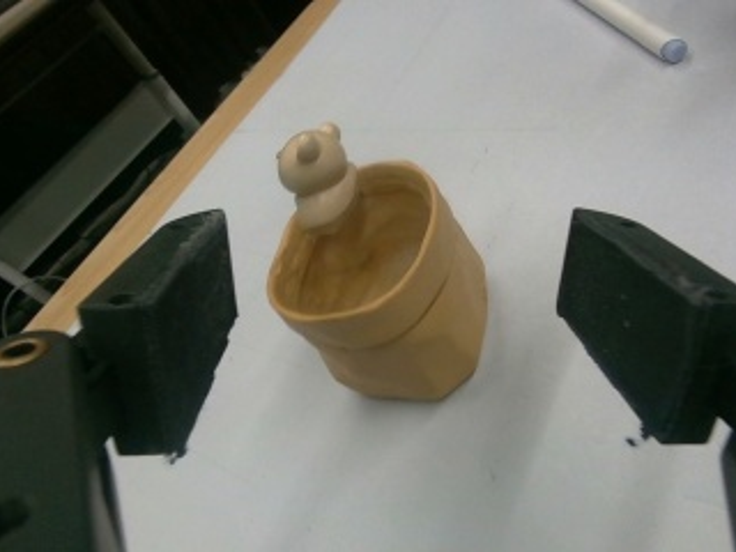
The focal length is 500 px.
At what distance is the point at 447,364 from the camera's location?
0.648 ft

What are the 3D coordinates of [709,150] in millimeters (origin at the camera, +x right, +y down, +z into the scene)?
(164, -60, 236)

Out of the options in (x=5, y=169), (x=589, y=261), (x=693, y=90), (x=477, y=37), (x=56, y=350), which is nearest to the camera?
(x=56, y=350)

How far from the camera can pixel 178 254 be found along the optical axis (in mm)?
88

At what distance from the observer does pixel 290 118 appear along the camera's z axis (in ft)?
1.393

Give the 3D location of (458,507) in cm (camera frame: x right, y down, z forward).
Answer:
(3.4, 8.7, 18.6)

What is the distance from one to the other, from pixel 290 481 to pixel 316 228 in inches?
4.43

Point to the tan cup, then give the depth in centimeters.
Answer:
[392, 304], 16.2 centimeters

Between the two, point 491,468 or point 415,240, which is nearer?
point 491,468

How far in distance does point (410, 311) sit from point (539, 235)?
0.110 m

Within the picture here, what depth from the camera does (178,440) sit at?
81mm

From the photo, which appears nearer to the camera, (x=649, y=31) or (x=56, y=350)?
(x=56, y=350)

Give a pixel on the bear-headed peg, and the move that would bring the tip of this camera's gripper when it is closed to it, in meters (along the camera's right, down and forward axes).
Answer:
(316, 173), offset (-0.025, -0.034, 0.081)

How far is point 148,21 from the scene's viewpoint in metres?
1.548

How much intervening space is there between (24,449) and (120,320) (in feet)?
0.073

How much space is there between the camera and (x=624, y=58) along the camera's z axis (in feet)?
0.990

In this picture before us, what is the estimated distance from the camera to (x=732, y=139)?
23.5 cm

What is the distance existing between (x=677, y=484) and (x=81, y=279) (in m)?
0.448

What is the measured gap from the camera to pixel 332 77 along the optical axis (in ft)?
1.451
